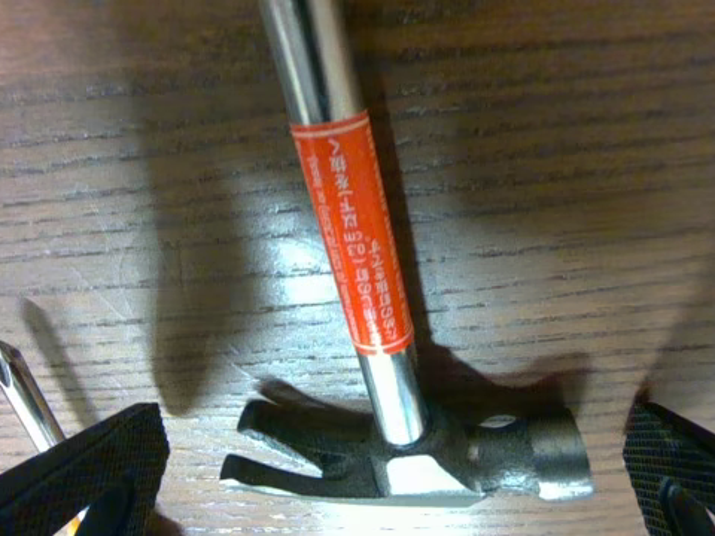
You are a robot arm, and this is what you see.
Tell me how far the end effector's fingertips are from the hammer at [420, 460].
1.3 centimetres
